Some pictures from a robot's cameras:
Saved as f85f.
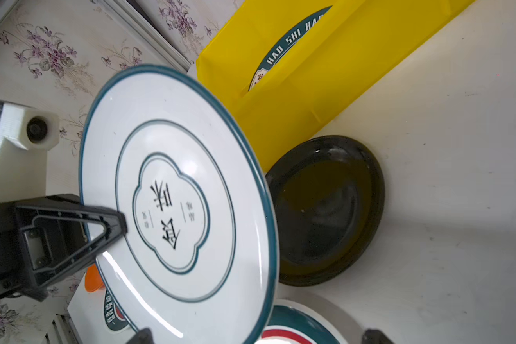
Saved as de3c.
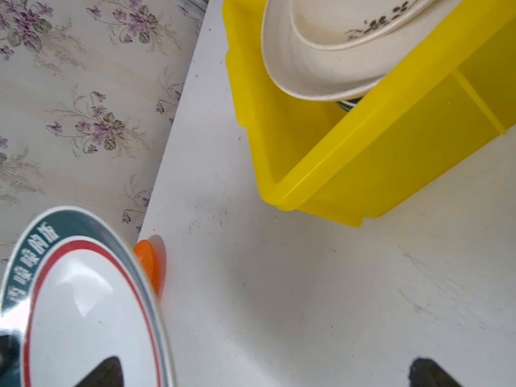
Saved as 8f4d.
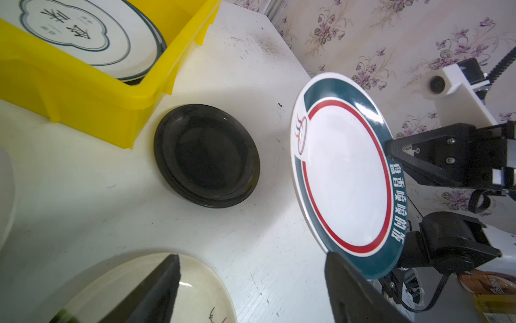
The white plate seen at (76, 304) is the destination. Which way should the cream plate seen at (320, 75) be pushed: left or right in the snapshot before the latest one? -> left
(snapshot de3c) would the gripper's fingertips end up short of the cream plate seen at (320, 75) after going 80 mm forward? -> yes
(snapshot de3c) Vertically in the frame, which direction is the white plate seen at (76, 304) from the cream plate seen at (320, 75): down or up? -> down
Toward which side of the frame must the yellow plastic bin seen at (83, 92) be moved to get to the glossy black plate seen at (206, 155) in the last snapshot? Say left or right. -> right
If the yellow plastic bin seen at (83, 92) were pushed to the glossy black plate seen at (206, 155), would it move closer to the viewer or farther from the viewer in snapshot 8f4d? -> farther
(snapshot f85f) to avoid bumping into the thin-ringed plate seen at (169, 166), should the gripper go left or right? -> right
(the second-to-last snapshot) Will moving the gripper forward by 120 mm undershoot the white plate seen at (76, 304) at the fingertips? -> no
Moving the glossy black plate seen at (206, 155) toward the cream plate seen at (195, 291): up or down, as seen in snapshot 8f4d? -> down
